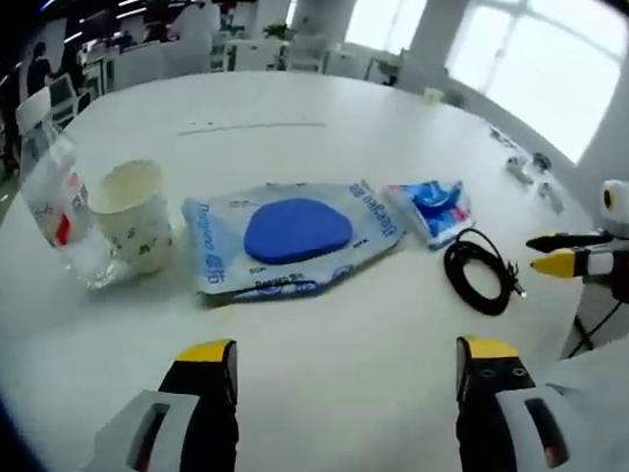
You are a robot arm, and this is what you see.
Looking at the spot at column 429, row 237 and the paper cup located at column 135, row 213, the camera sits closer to the paper cup located at column 135, row 213.
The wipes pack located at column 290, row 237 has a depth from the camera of 227 mm.
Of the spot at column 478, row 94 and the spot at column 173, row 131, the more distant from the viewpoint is the spot at column 478, row 94.
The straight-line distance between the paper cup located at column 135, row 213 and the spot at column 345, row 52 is 3434 mm.
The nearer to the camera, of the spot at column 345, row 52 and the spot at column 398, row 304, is the spot at column 398, row 304.
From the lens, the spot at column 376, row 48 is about 2699 mm away.
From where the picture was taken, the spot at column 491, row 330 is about 200 mm away.
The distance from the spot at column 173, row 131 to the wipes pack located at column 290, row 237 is 337 mm.
